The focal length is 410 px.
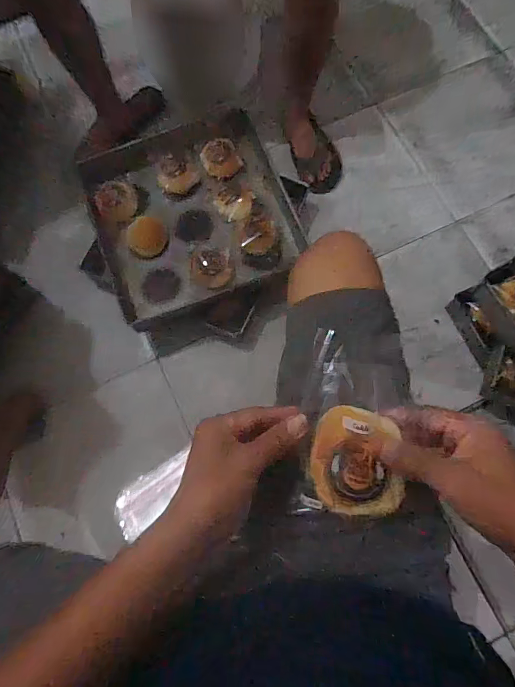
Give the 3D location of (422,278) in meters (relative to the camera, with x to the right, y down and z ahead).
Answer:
(0.393, -0.155, 0.993)

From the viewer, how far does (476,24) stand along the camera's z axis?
1194mm

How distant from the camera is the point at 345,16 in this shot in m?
1.227

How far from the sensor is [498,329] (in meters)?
0.835

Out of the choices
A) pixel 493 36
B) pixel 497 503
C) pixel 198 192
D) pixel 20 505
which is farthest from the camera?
pixel 493 36

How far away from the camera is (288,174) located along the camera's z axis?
99.6 cm

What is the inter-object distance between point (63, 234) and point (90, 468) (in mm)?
530

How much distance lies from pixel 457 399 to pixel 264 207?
1.960 ft

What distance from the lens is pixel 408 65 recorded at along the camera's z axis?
1.250 metres

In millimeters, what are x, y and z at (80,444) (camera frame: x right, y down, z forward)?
(-388, 222, 903)

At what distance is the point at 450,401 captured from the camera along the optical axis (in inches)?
36.32

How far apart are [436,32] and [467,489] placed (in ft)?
4.556

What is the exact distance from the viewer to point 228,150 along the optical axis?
942mm

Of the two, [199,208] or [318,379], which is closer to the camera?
[318,379]

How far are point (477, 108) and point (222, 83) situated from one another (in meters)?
0.714

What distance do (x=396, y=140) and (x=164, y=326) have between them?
0.751 m

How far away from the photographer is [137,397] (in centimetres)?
93.8

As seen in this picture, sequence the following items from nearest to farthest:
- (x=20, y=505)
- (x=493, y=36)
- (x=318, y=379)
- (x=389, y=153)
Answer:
(x=318, y=379), (x=20, y=505), (x=389, y=153), (x=493, y=36)

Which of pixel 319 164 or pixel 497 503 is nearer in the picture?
pixel 497 503

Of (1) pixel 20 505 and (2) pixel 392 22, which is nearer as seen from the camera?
(1) pixel 20 505

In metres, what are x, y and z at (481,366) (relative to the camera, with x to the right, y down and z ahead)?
(0.468, 0.048, 0.874)

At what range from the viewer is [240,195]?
0.925 metres

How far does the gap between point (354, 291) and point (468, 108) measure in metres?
1.053
